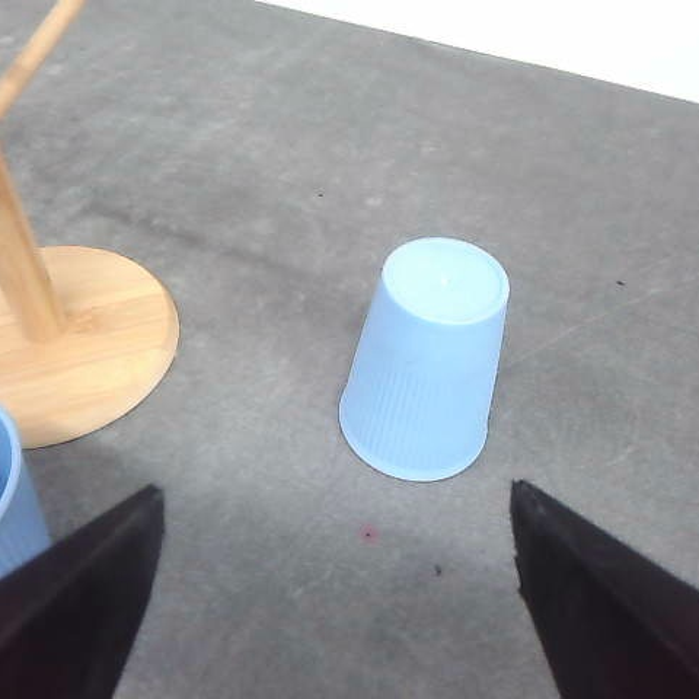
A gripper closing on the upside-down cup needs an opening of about 6.8cm.
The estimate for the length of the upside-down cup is 12.7cm.
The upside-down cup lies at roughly 29.2cm from the camera.
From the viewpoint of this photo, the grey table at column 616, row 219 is 50.4cm away.
